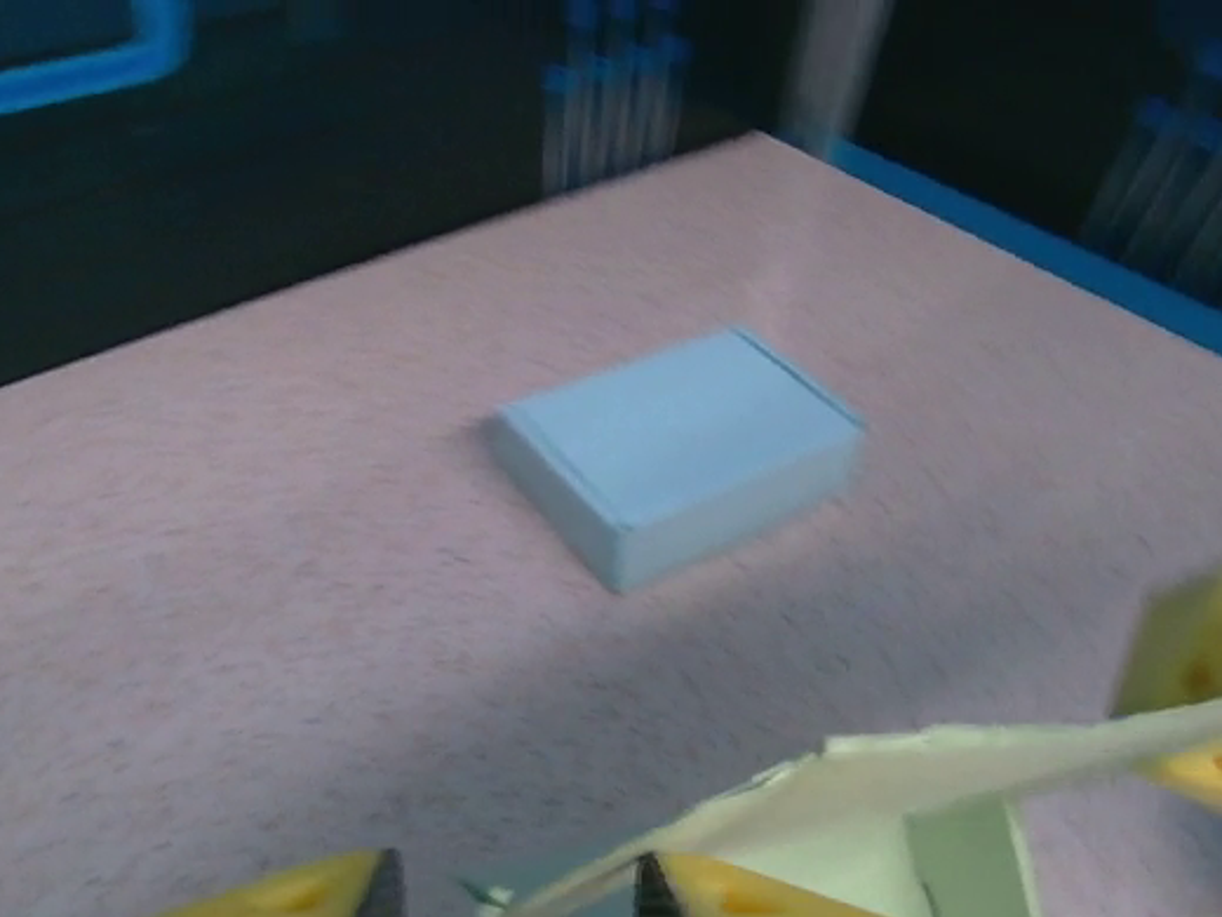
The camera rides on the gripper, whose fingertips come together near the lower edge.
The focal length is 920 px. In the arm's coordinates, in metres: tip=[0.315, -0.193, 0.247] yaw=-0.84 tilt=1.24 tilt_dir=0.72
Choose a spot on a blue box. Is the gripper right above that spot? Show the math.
Blue box: at (677, 454)
Going straight down, the gripper lands: below the image
Error right in the image ≈ 0.081 m
Error up in the image ≈ 0.300 m
Image right, in the arm's axes = (cos(yaw), sin(yaw)) = (cos(-0.84), sin(-0.84)) = (0.667, -0.745)
Image up, in the arm's axes = (-sin(yaw), cos(yaw)) = (0.745, 0.667)
Move = error right × image right + error up × image up = 0.081 × (0.667, -0.745) + 0.300 × (0.745, 0.667) = (0.278, 0.140) m
Goal = tip + move = (0.315, -0.193) + (0.278, 0.140) = (0.593, -0.053) m
Distance to move = √(0.278² + 0.140²) = 0.311 m
Lined up (within 0.02 m)? 0.311 ≥ 0.02, so no
